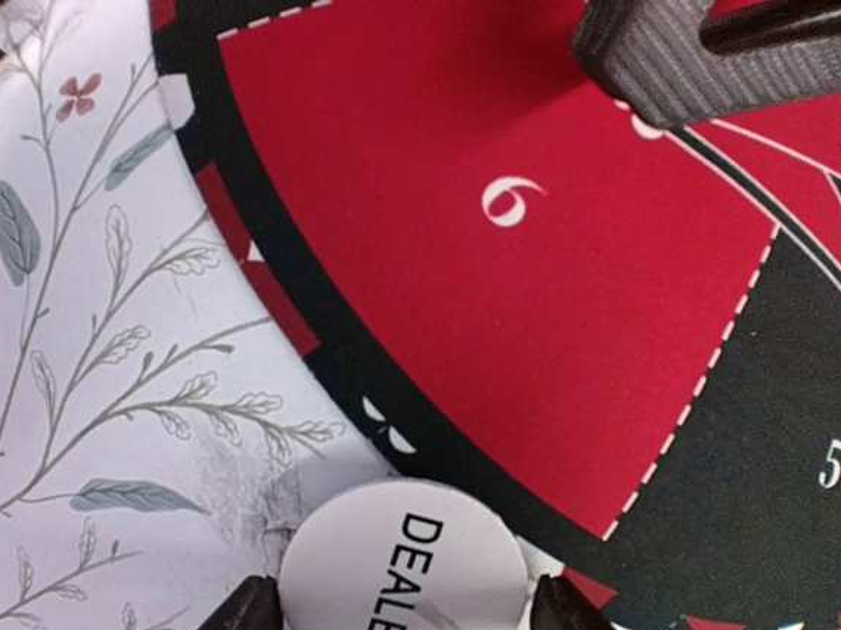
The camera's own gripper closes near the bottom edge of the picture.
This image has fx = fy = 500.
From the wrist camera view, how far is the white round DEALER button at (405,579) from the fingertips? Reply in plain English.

approx 13 mm

